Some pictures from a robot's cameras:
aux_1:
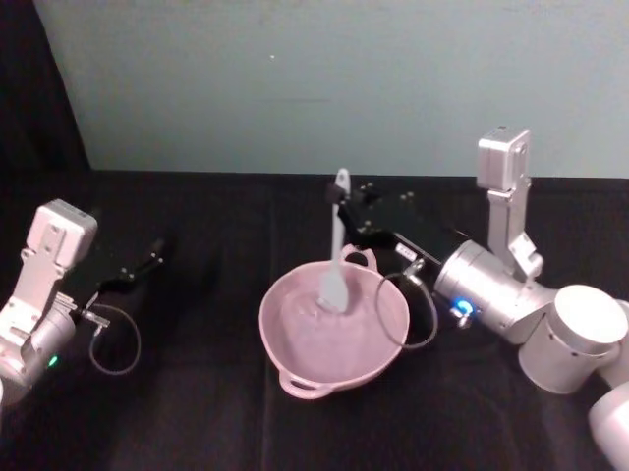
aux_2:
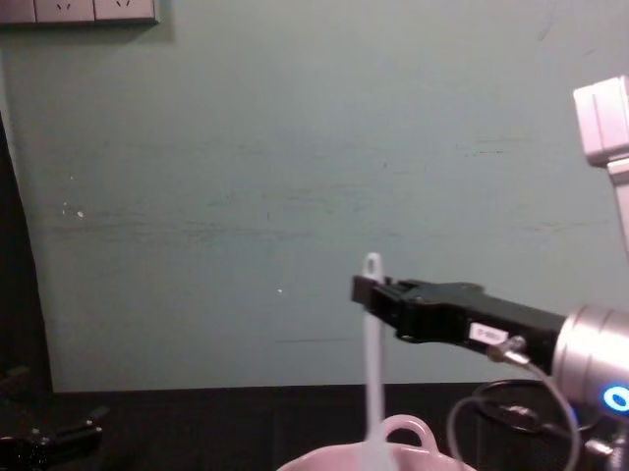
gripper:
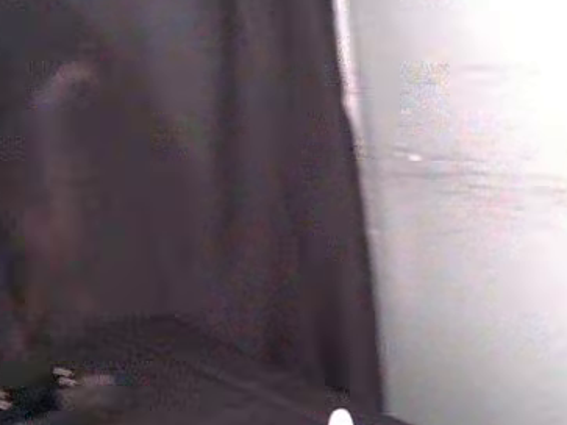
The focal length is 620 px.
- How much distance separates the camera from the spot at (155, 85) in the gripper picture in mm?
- Around 818 millimetres
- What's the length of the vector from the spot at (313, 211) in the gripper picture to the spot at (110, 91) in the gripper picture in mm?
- Around 320 millimetres
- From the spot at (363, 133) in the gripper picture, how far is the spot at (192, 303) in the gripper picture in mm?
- Around 348 millimetres
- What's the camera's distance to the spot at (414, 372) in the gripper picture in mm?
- Around 924 millimetres
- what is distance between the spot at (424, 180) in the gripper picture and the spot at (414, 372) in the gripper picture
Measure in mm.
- Around 303 millimetres
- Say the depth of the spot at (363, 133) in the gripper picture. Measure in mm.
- Around 890 millimetres
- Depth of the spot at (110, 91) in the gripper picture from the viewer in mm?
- Around 798 millimetres
